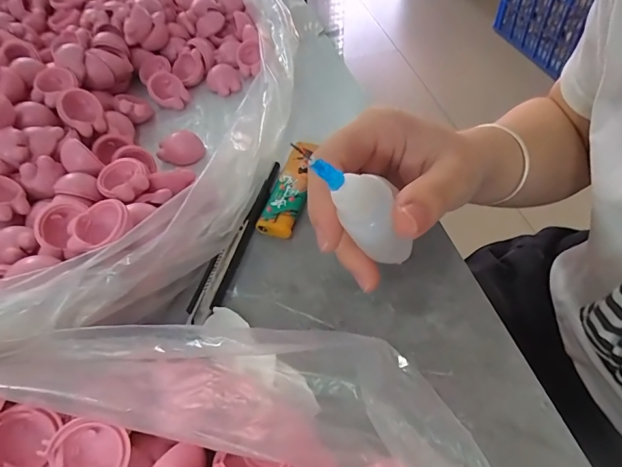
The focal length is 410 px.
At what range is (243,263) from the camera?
0.830 feet

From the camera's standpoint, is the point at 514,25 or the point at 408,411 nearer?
the point at 408,411

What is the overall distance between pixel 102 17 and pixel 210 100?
4.32 inches

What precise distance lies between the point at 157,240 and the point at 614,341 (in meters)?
0.28

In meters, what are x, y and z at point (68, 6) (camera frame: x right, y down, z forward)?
(-0.230, -0.216, 0.386)

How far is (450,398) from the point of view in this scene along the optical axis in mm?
199

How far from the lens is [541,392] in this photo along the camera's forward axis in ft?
0.64

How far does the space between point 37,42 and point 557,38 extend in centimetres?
178.7

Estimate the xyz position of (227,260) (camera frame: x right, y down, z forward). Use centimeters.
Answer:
(-5.1, 1.6, 24.8)

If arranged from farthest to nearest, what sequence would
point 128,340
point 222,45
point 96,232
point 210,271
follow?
point 222,45
point 210,271
point 96,232
point 128,340

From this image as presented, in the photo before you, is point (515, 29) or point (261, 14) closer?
point (261, 14)

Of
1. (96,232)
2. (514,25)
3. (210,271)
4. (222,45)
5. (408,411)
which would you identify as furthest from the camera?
(514,25)

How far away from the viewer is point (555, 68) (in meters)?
1.60

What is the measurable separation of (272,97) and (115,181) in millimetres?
128

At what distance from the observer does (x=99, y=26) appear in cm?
34.3

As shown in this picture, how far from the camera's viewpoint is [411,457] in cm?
15.2

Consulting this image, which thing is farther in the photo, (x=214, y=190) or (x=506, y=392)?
(x=214, y=190)

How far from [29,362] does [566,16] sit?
6.274ft

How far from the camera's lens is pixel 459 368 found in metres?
0.21

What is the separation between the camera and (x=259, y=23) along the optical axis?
38.2 cm

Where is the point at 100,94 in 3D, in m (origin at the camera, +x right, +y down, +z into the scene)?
(-0.170, -0.113, 0.330)

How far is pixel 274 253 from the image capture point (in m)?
0.26

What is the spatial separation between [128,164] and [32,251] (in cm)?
7.4
